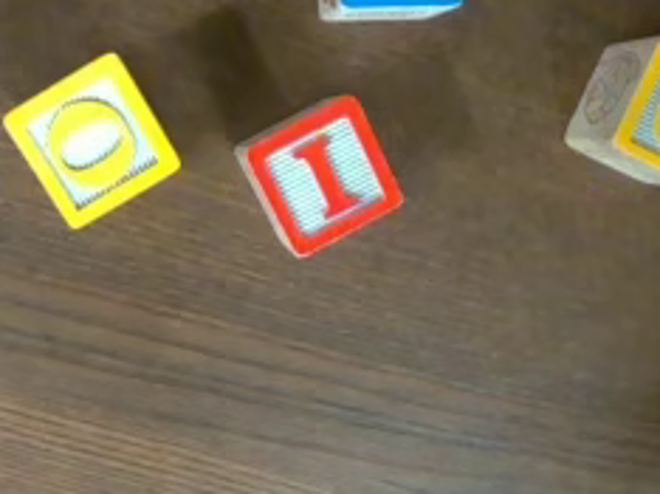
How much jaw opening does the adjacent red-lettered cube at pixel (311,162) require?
3.1 centimetres
